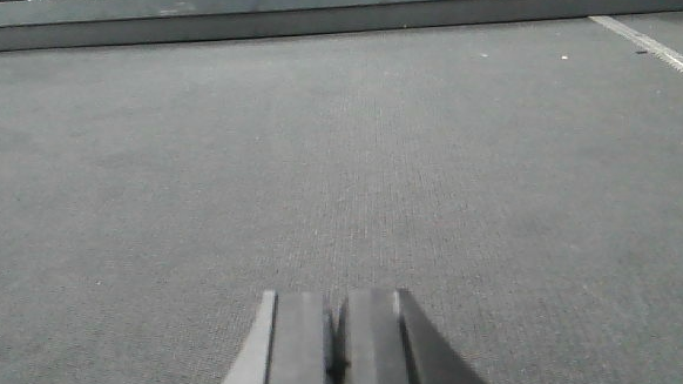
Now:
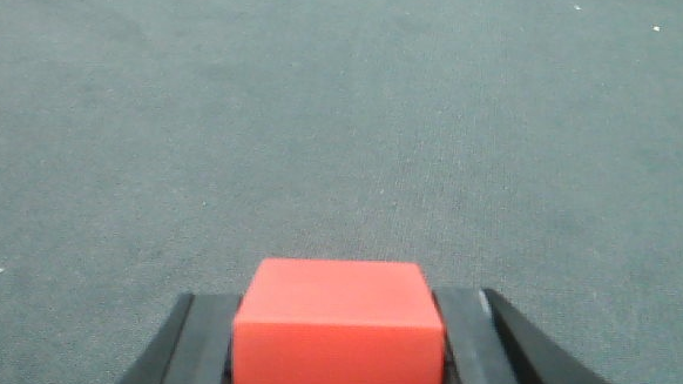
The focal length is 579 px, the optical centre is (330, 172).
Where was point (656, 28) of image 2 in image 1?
[564, 57]
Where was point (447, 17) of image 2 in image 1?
[360, 80]
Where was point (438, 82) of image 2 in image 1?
[361, 130]
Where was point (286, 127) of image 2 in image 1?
[199, 193]
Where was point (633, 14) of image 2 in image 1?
[538, 51]
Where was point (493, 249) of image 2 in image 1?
[456, 264]
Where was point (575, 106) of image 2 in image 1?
[506, 126]
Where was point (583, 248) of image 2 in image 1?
[557, 244]
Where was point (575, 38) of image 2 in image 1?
[489, 76]
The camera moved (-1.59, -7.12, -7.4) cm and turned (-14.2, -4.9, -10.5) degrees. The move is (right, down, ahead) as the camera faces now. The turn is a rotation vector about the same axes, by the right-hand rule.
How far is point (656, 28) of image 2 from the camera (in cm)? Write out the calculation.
Same point in image 1: (564, 57)
Lens distortion: small
Without the rotation = (564, 57) rotated by (14.2, 4.9, 10.5) degrees = (678, -54)
Parallax in y = -54 − 28 = -82 px
Pixels from centre = -54 − 172 = -226 px
Depth = (focal length × move down − pixels from centre × move ahead) / parallax = (579 × (-7.12) − (-226) × (-7.4)) / (-82) = (-4122.48 − 1672.4) / (-82) = -5794.88 / (-82) = 70.7 cm
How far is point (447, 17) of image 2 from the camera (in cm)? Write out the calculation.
Same point in image 1: (360, 80)
Lens distortion: small
Without the rotation = (360, 80) rotated by (14.2, 4.9, 10.5) degrees = (446, -65)
Parallax in y = -65 − 17 = -82 px
Pixels from centre = -65 − 172 = -237 px
Depth = (focal length × move down − pixels from centre × move ahead) / parallax = (579 × (-7.12) − (-237) × (-7.4)) / (-82) = (-4122.48 − 1753.8) / (-82) = -5876.28 / (-82) = 71.7 cm
